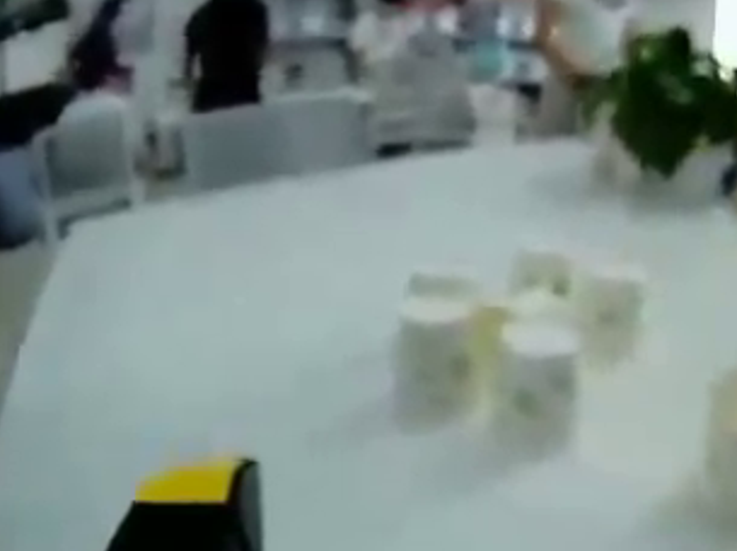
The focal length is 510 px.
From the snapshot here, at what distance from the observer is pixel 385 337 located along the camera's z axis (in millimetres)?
496

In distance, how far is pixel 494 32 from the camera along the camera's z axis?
480.5 cm

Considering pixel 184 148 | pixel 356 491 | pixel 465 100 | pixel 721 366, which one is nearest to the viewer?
pixel 356 491

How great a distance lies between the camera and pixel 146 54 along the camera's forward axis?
276.3cm

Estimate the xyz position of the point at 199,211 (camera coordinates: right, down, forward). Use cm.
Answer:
(-34.2, -11.7, 97.9)

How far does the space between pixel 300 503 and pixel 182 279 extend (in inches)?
17.28

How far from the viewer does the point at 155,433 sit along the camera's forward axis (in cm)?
38.9

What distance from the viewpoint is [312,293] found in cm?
60.0

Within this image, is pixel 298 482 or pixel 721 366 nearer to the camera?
pixel 298 482

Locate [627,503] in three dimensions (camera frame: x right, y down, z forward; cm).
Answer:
(14.9, 14.6, 26.7)

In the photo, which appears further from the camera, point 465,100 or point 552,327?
point 465,100

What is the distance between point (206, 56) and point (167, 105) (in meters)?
0.753

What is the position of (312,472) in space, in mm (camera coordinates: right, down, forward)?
(-45, 134, 340)

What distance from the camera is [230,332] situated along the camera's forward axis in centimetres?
53.5

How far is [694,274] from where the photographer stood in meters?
0.533

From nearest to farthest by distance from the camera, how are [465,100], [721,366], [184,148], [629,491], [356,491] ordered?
[629,491] < [356,491] < [721,366] < [184,148] < [465,100]

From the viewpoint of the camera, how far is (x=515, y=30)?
15.721 feet

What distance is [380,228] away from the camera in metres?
0.789

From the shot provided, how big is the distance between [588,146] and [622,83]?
1.842ft

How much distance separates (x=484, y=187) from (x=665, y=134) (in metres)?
0.355

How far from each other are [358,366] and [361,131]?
0.897 meters

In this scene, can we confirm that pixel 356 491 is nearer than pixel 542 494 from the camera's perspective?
No

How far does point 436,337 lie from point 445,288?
0.230ft
